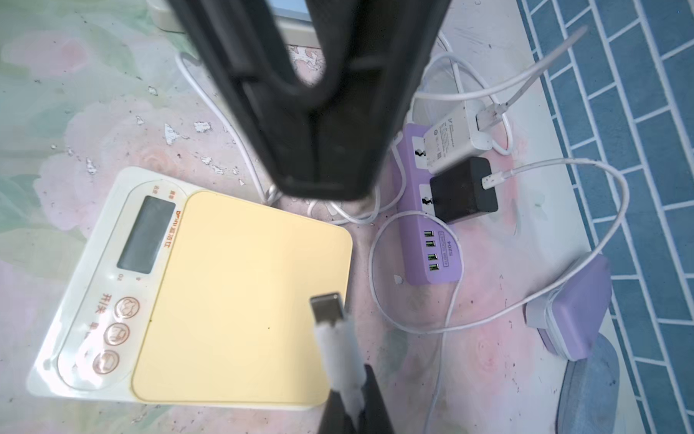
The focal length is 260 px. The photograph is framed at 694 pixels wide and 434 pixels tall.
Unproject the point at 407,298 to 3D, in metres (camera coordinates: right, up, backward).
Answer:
(0.064, -0.082, -0.273)

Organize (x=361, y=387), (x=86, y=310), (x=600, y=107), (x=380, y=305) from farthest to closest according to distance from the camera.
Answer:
(x=600, y=107) > (x=380, y=305) > (x=86, y=310) > (x=361, y=387)

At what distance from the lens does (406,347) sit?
0.260 metres

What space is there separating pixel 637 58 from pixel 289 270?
57.4 cm

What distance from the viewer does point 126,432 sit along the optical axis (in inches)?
6.45

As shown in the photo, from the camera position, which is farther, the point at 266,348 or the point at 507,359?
the point at 507,359

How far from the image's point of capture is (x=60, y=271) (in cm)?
16.8

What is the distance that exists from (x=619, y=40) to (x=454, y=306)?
0.470m

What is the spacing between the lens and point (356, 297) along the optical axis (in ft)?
0.817

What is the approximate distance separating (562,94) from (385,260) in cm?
47.6

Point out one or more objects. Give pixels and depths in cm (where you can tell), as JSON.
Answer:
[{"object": "plug", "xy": [326, 307], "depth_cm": 8.3}, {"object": "purple power strip", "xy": [430, 245], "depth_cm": 26.4}, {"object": "black charger", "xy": [464, 189], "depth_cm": 23.7}, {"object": "cable", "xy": [625, 202]}]

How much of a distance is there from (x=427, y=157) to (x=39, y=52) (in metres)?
0.321

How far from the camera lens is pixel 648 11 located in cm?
37.9

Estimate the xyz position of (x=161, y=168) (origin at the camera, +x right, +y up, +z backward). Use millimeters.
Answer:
(-146, 35, -205)

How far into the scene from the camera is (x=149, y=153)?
204mm

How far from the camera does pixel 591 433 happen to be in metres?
0.307

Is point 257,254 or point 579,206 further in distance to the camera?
point 579,206

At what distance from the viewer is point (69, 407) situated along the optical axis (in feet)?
0.514
